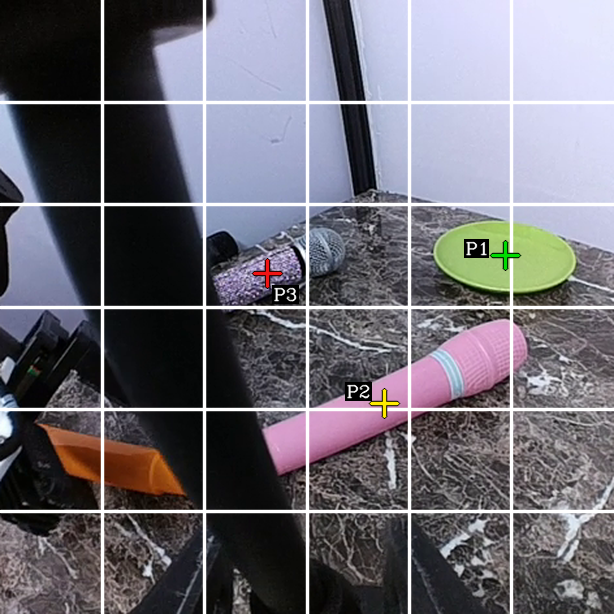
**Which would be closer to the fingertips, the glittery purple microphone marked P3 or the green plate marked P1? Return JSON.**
{"value": "glittery purple microphone"}

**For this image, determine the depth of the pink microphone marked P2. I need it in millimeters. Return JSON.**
{"value_mm": 276}

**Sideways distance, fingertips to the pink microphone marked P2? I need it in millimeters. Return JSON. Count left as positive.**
{"left_mm": -48}

